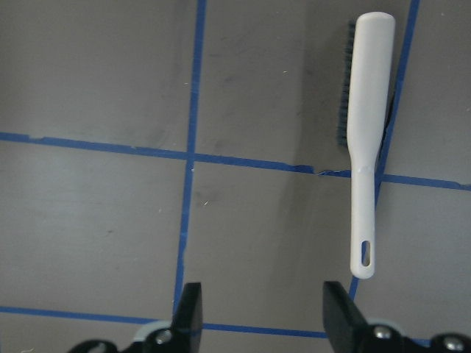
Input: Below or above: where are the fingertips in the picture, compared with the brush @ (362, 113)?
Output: below
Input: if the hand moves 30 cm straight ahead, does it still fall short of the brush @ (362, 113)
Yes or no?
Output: no
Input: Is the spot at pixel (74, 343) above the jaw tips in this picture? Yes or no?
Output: no
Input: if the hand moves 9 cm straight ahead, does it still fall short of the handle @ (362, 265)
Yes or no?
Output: yes
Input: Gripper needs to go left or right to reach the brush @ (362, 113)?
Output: right
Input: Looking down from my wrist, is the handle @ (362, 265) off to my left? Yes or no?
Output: no
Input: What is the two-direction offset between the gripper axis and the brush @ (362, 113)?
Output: right by 11.7 cm, up by 10.4 cm
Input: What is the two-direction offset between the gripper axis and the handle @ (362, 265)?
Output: right by 12.3 cm, down by 5.9 cm
